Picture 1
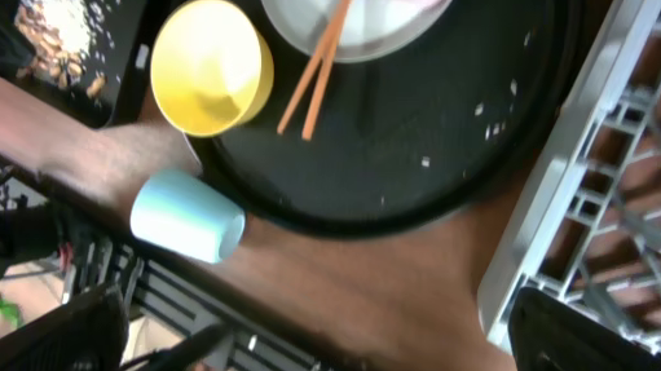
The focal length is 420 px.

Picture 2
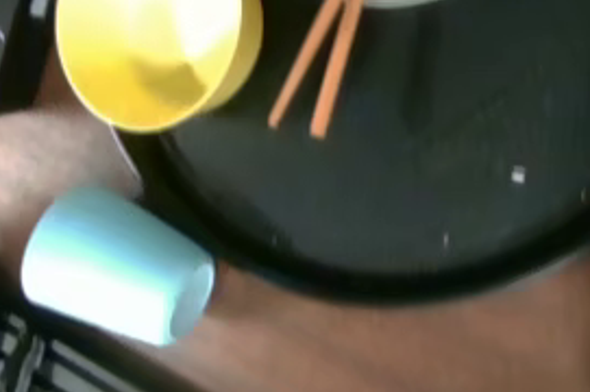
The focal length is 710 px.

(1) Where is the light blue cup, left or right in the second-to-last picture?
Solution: left
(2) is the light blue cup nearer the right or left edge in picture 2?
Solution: left
